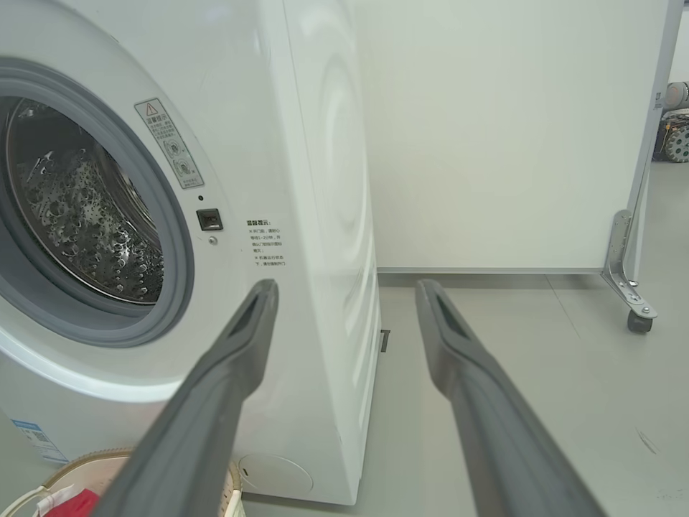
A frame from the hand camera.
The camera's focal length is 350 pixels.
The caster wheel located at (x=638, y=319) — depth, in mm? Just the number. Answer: 724
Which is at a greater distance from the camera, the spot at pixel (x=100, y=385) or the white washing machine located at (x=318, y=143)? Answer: spot at pixel (x=100, y=385)
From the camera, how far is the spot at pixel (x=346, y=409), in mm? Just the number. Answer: 437
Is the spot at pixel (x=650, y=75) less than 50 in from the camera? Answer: Yes.
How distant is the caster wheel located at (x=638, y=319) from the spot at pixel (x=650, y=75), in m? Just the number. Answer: 0.509
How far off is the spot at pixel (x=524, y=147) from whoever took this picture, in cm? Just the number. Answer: 82.5
